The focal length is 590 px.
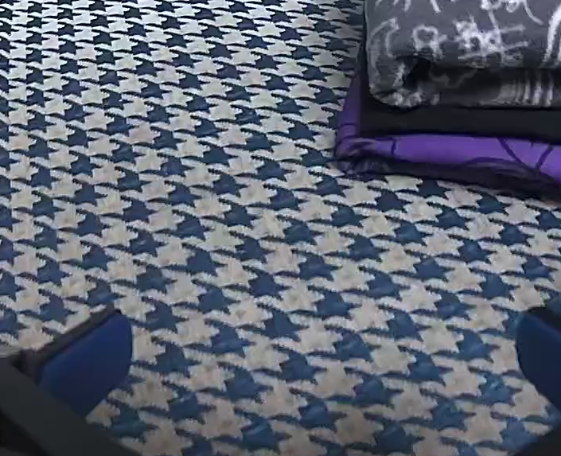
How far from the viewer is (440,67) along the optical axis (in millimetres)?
264

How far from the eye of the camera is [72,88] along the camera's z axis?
362 mm

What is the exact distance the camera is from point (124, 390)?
0.242m

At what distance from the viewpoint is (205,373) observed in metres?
0.246

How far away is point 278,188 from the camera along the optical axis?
312 millimetres

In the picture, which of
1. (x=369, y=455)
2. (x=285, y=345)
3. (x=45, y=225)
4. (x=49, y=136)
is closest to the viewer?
(x=369, y=455)

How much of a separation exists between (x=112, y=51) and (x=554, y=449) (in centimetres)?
37.9

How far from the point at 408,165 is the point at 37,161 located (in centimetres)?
21.2

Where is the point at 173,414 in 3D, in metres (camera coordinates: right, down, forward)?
(-0.044, 0.077, 0.235)

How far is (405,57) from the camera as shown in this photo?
254mm

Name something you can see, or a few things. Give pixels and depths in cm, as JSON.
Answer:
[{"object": "cushion", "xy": [73, 145], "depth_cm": 33.5}]

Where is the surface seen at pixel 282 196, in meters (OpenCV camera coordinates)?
(0.001, -0.016, 0.309)

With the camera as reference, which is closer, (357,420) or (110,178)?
(357,420)

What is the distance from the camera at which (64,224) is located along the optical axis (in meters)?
0.300

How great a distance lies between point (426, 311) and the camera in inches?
10.32

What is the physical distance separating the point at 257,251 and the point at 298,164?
0.202ft

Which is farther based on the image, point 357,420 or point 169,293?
point 169,293

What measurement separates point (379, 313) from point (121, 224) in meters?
0.137
